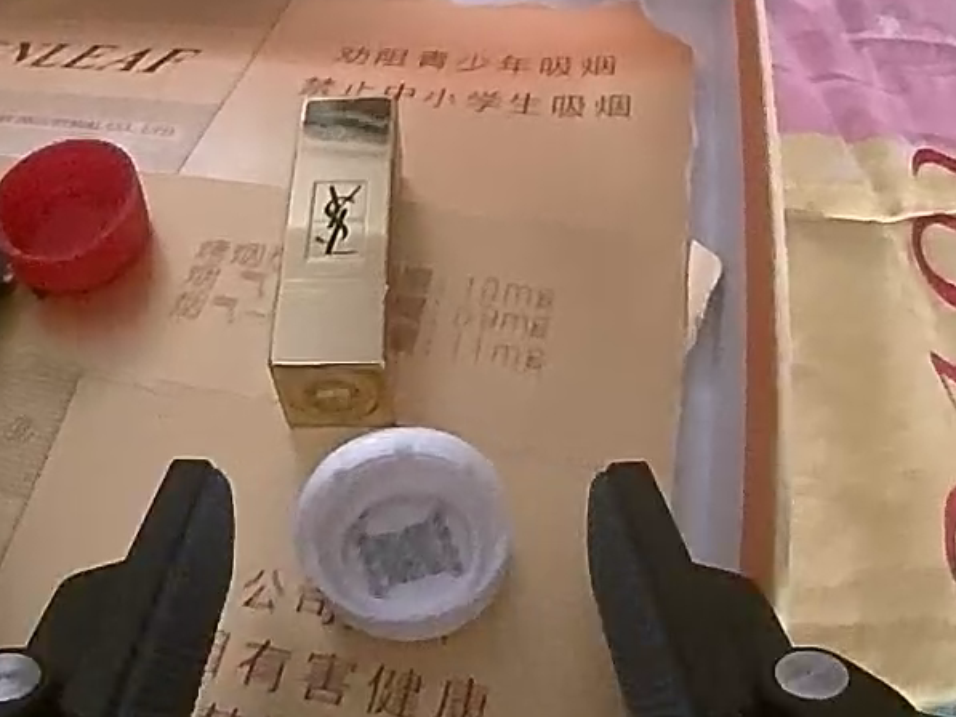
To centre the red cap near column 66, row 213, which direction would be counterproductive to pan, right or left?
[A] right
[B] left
A
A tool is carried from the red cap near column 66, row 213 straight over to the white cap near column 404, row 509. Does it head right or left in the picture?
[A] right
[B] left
A
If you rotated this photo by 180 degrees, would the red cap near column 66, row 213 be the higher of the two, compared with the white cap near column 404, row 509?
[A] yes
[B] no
B
